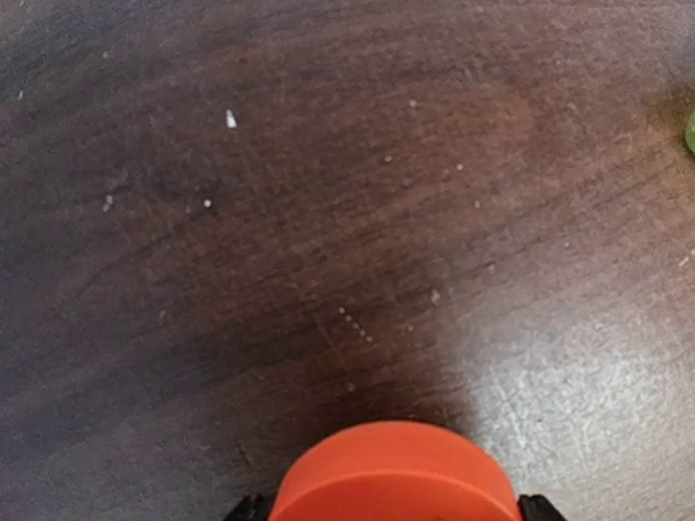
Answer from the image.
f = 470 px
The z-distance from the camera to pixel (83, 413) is 11.5 cm.
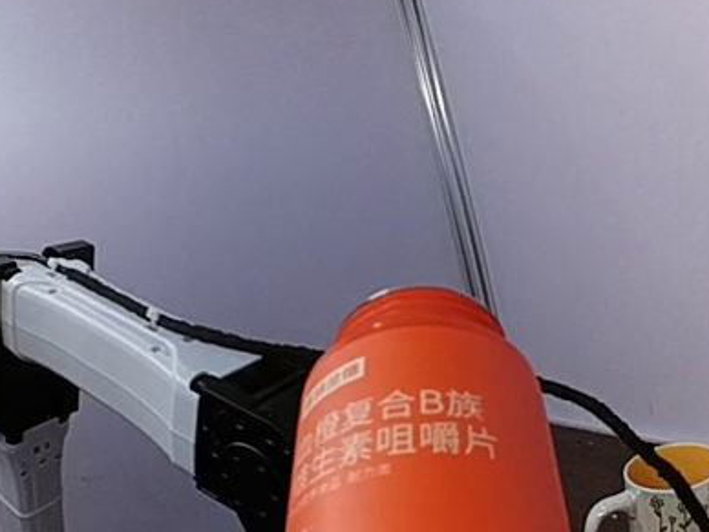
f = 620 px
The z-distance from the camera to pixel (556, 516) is 9.1 cm.
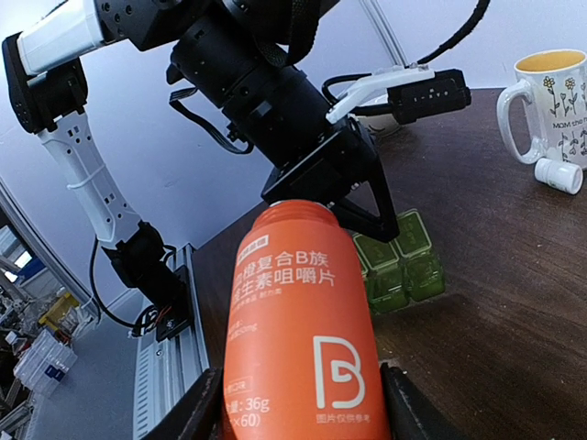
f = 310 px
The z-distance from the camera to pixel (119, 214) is 39.1 cm.
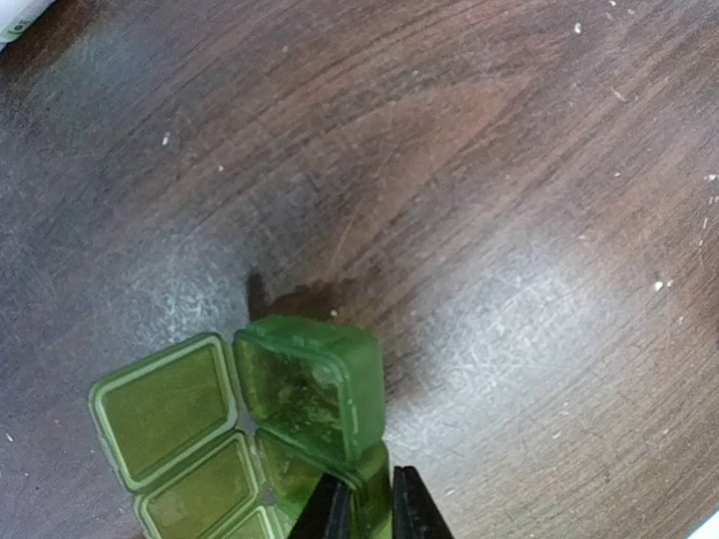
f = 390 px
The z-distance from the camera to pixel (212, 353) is 10.0 cm.
